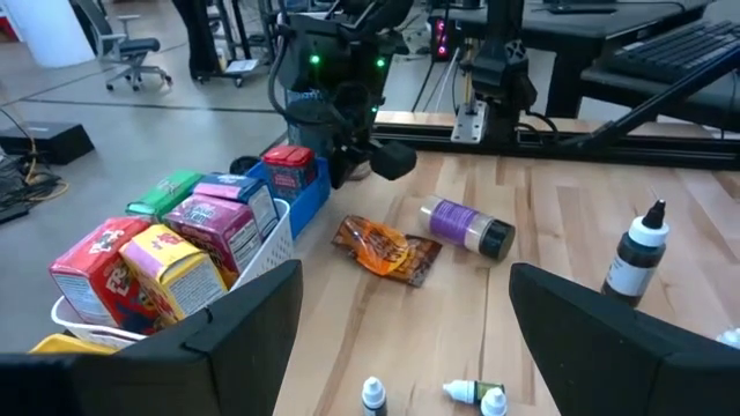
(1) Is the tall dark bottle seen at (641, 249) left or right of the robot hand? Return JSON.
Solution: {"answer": "right"}
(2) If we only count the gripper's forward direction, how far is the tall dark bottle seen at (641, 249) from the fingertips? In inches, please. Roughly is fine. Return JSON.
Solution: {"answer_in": 8}
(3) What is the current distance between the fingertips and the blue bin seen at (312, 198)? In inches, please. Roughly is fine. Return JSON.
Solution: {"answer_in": 17}
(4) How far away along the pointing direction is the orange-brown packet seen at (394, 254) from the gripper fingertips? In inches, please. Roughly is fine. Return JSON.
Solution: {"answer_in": 12}
